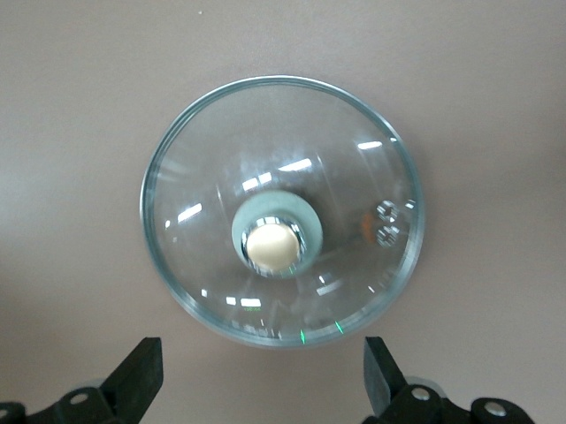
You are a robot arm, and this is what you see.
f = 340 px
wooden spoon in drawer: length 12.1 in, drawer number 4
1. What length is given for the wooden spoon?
12.1 in
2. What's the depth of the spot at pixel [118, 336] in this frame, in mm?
334 millimeters.
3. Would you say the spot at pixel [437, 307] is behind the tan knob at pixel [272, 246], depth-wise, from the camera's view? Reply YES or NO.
YES.
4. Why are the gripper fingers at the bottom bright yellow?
They aren't yellow; they're black.
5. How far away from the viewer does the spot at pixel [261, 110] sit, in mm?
267 millimeters.
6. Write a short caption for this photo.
A clear glass lid lies on a plain surface in front of a black gripper.
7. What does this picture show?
It shows a round, transparent lid with a cream-coloured knob on a plain beige-grey surface, with two black gripper fingers at the bottom edge.
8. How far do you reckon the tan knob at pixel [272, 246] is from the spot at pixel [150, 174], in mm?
124 millimeters.
